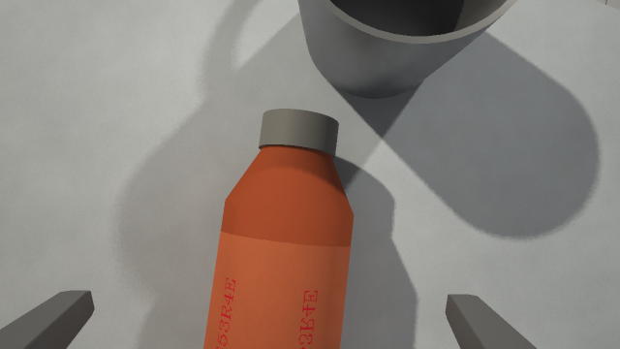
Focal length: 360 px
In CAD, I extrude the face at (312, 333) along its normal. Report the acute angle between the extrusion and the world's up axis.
around 33°

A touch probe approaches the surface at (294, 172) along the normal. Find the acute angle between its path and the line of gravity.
around 28°

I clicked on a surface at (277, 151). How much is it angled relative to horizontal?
around 37°

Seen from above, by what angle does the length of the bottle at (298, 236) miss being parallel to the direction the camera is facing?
around 2°

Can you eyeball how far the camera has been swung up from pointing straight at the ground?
around 6°

